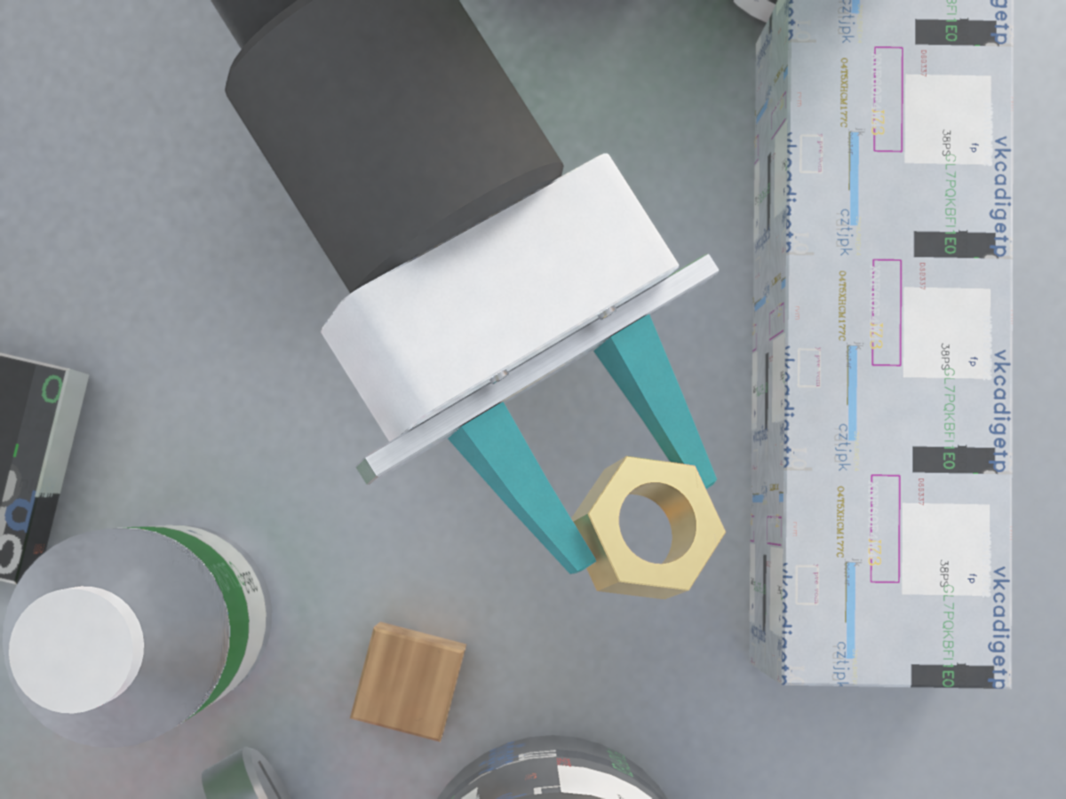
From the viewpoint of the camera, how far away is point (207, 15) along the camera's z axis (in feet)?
1.98

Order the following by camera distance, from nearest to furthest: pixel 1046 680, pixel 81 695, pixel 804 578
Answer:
pixel 81 695 < pixel 804 578 < pixel 1046 680

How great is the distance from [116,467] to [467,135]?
8.25 inches

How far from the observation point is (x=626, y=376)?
18.65 inches

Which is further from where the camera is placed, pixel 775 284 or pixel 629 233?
pixel 775 284

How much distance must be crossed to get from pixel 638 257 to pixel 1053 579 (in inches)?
8.36

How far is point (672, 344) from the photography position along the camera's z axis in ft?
1.96

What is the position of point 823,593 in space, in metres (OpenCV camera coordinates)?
(0.082, 0.055, 0.517)

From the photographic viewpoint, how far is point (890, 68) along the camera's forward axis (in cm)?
52.6

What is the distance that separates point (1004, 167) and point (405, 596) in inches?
8.98

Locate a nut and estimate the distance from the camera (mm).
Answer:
(681, 512), 470 mm

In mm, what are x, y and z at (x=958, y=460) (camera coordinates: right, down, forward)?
(120, 17, 520)

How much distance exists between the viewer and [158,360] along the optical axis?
1.955ft

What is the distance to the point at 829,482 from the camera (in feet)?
1.70

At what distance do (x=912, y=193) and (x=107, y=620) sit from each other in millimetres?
252

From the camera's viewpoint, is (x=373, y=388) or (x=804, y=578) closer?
(x=373, y=388)

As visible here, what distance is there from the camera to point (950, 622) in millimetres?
517

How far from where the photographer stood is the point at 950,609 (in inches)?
20.36
